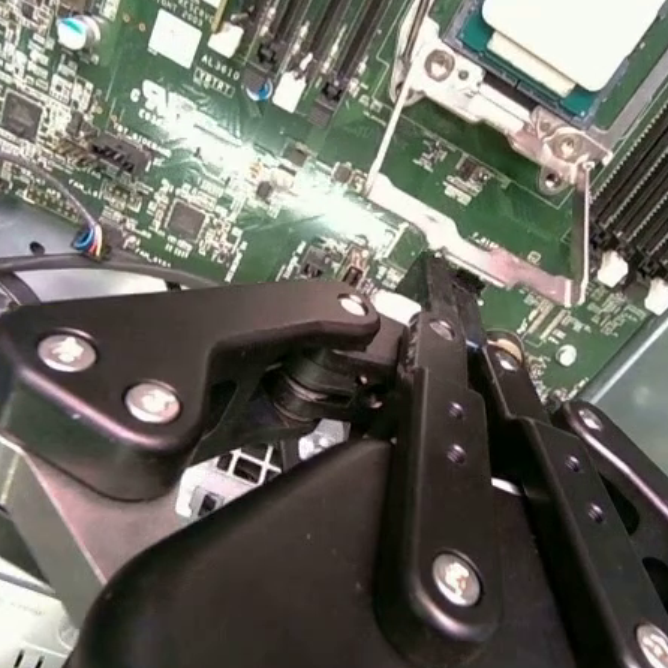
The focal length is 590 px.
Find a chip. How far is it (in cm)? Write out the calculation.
Position in the image: (23, 113)
Opposite edges: (2, 109), (40, 122)
Size in pixels = √((40 - 2)² + (122 - 109)²) = 40 px
Real size ≈ 1.2 cm
Distance from the camera = focal length × real size / size in pixels = 590 × 1.2 / 40 = 17.7 cm
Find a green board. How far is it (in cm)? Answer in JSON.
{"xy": [219, 143], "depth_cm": 19.0}
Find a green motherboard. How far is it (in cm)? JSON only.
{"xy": [105, 75], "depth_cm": 18.0}
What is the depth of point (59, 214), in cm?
20.4
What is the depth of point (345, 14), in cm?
16.8
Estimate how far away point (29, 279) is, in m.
0.23
